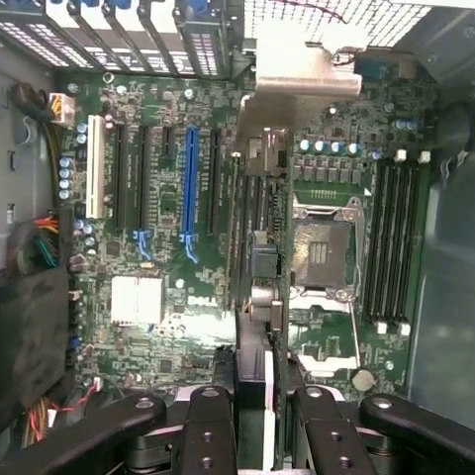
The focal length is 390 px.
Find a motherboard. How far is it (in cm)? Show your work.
Location: (155, 188)
Edge pixels: (74, 234), (421, 232)
Span in the image = sqrt((421 - 74)**2 + (234 - 232)**2) = 347 px
Actual span ~ 30.2 cm
Distance = focal length * actual span / span in the image = 390 * 30.2 / 347 = 33.9 cm
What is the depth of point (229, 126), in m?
0.333
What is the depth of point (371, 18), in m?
0.240
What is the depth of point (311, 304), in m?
0.338
